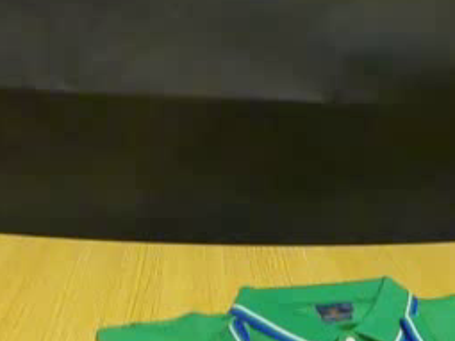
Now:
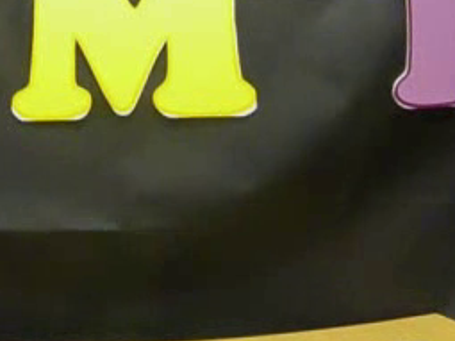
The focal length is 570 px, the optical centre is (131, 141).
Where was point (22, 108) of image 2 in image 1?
out of view
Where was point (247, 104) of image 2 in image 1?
out of view
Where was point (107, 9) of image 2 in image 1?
out of view
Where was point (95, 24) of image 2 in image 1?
out of view
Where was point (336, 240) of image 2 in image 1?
out of view
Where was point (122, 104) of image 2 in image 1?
out of view
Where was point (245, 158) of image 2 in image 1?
out of view
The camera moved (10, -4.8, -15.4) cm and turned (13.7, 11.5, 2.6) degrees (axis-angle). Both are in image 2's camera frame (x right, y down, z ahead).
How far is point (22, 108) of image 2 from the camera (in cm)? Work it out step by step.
Match in image 1: out of view, so can't triangulate
Depth: about 73.0 cm
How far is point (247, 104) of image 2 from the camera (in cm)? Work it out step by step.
Match in image 1: out of view, so can't triangulate
Depth: about 75.1 cm
